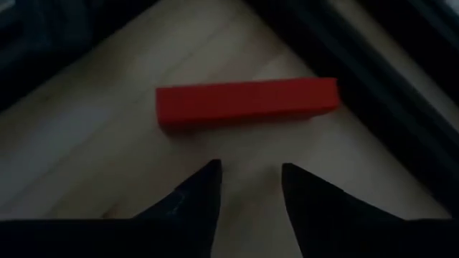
Give the depth of the long red bar relative to the camera. Answer in inches. Answer: 3.9 inches
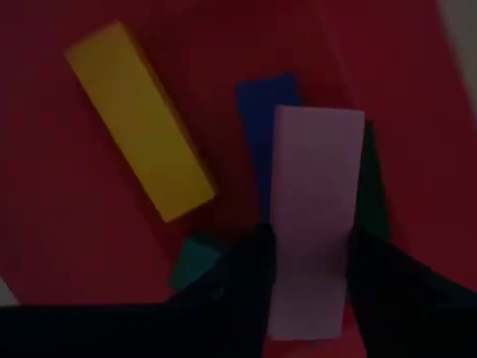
Give the depth of the yellow bar relative to the camera. Answer in inches. Answer: 4.9 inches
